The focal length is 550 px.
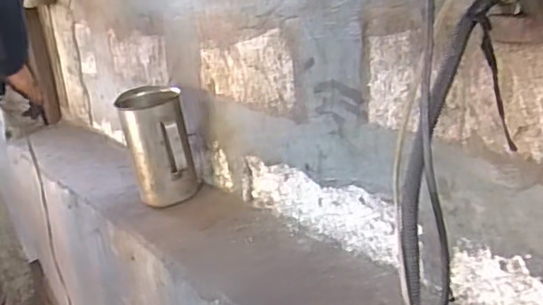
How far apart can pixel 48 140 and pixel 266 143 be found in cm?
103.0

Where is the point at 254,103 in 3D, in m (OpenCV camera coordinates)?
(-0.028, -0.082, 0.914)

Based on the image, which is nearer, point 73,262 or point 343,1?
point 343,1

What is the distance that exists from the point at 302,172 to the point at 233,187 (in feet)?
0.76

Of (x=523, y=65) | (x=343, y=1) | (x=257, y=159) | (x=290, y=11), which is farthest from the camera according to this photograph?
(x=257, y=159)

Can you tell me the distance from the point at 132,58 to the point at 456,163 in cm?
88.7

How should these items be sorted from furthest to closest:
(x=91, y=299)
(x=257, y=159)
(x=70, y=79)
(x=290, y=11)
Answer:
(x=70, y=79), (x=91, y=299), (x=257, y=159), (x=290, y=11)

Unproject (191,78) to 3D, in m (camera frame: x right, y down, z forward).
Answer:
(-0.157, -0.144, 1.066)

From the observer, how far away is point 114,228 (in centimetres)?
107.2

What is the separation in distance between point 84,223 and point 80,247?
11.8cm

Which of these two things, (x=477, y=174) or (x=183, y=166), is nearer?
(x=477, y=174)

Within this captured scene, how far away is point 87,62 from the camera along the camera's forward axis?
1527 millimetres

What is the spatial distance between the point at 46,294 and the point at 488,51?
1699mm

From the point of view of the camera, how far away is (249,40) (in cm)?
87.6

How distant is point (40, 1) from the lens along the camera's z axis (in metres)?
1.62

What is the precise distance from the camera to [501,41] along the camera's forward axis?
52.8 cm

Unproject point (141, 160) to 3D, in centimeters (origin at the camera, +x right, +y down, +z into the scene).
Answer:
(-24.6, 1.5, 103.4)

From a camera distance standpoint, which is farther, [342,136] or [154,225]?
[154,225]

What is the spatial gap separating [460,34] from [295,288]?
410 millimetres

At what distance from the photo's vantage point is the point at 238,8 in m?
0.89

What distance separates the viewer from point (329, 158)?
79.2 cm

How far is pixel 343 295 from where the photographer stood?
701 millimetres

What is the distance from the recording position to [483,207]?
0.60 metres
